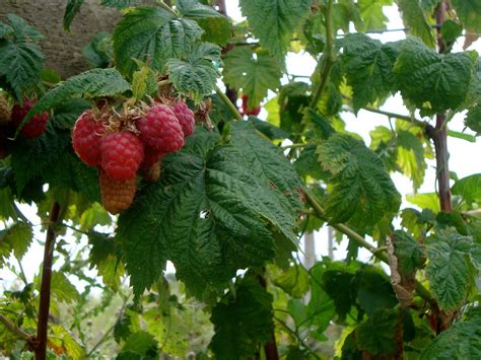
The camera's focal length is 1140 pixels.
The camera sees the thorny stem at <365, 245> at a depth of 65 cm.
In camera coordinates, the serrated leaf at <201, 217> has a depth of 46 cm.
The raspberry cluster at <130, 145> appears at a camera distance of 44 cm.
